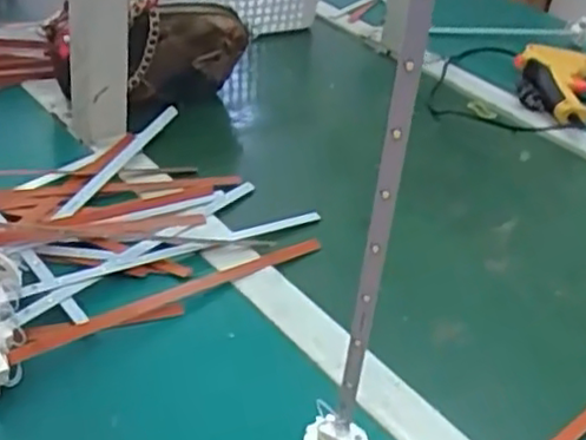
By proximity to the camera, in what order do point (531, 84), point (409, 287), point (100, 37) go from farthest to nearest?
point (531, 84) > point (100, 37) > point (409, 287)

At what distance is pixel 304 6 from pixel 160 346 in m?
0.580

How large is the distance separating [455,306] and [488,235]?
0.095 meters

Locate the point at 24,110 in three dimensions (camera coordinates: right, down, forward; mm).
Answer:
(-262, -107, 738)

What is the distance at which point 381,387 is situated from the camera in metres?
0.506

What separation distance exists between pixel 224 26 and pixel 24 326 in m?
0.371

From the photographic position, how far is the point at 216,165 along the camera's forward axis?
0.725m

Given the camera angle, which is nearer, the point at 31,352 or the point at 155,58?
the point at 31,352

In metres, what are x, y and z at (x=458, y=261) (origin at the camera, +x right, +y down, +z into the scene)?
(0.136, 0.034, 0.646)

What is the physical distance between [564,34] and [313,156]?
37.0cm

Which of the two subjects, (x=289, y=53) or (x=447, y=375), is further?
(x=289, y=53)

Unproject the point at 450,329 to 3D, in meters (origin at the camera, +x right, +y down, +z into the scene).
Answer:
(0.120, 0.083, 0.599)

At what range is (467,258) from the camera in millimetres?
653

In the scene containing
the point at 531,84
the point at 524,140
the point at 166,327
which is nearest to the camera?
the point at 166,327

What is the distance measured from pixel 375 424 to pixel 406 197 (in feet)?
0.809

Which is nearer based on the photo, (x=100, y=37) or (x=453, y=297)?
(x=453, y=297)

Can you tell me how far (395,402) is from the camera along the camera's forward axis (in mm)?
501

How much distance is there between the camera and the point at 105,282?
1.812 feet

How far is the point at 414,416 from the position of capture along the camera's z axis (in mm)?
499

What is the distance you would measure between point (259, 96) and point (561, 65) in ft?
1.225

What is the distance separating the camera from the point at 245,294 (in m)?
0.575

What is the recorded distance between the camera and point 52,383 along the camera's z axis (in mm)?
491

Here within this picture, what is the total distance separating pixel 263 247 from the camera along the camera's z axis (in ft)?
2.029
